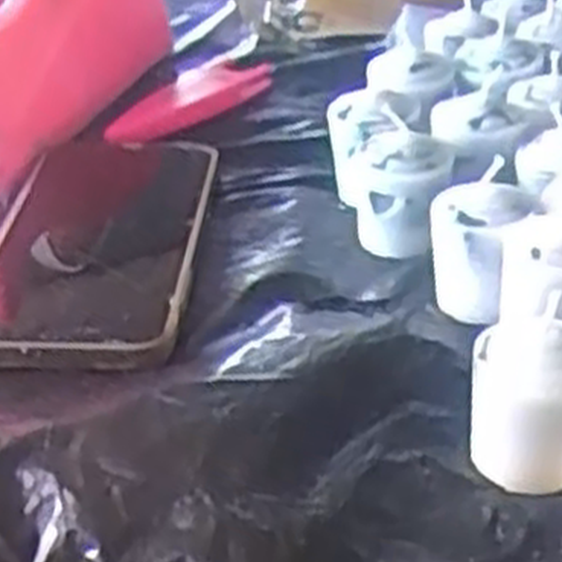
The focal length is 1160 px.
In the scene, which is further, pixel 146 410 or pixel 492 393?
pixel 146 410

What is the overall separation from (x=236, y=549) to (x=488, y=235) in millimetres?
137

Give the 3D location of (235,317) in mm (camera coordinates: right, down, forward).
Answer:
(-16, 13, 407)

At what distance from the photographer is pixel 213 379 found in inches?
14.16

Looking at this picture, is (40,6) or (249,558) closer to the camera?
(249,558)

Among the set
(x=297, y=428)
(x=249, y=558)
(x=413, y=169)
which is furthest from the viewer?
(x=413, y=169)

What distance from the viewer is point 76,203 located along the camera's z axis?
563 mm

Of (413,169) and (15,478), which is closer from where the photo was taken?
(15,478)

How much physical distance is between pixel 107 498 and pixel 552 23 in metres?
0.30

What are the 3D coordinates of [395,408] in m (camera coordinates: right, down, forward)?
(0.035, 0.040, 0.356)

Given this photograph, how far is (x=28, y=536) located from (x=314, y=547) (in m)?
0.08

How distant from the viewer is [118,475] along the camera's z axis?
333mm

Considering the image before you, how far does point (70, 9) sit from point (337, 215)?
0.569 ft

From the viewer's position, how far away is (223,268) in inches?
17.53

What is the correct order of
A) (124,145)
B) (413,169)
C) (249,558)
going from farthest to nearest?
(124,145), (413,169), (249,558)

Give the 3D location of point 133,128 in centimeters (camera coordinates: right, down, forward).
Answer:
(-6.6, -6.7, 51.9)

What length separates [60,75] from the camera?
1.717 ft

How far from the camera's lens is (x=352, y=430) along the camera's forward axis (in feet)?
1.15

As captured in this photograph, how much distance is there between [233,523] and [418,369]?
0.09 meters

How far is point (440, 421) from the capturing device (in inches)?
13.78

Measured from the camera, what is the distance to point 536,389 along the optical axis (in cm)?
31.1

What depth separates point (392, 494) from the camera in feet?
1.08

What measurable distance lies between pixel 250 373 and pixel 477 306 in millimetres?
82
